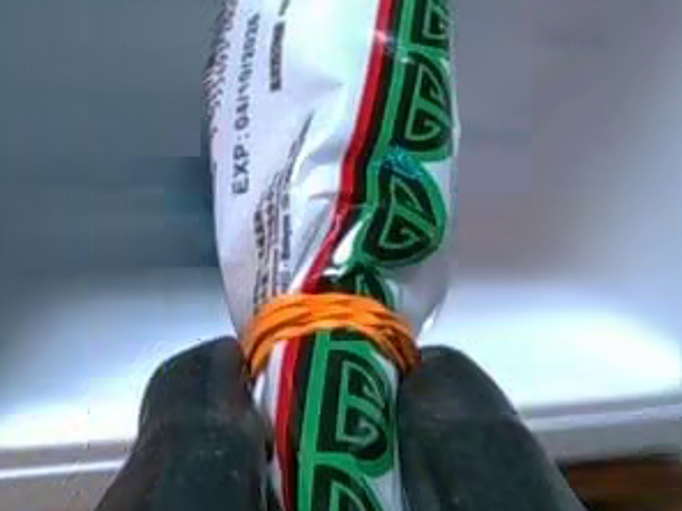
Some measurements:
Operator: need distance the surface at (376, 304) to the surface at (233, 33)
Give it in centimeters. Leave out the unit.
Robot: 4.4
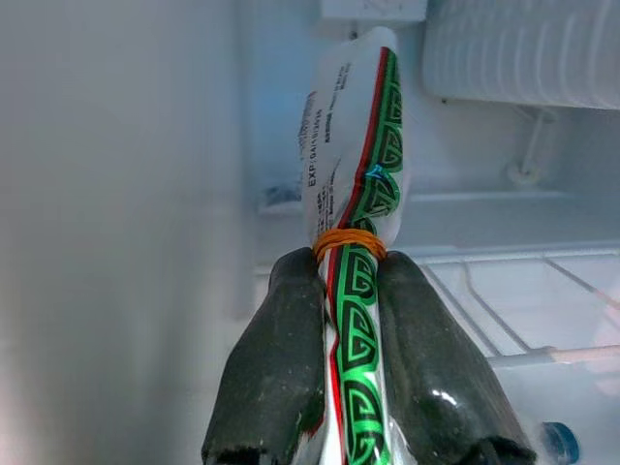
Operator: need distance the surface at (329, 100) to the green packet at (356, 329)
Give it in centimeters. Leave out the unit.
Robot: 7.7
